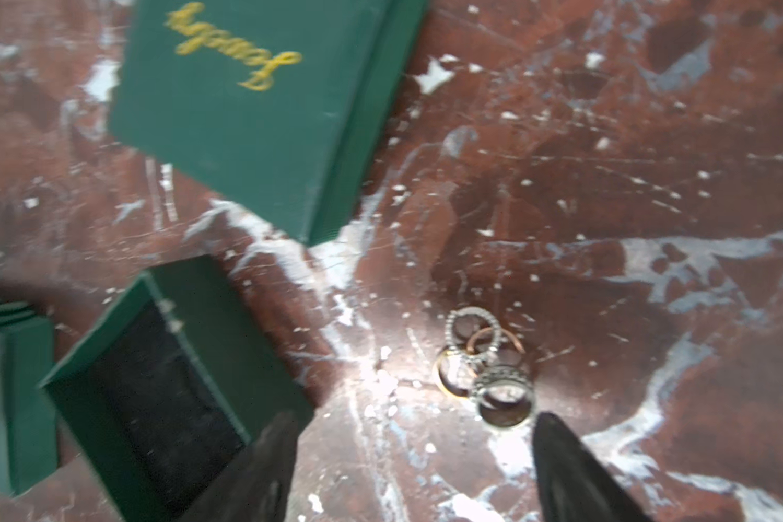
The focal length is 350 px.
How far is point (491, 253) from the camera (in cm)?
12.7
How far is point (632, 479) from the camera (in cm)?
12.3
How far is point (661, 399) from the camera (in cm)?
11.8
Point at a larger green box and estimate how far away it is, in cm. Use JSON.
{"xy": [282, 0], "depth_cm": 9.8}
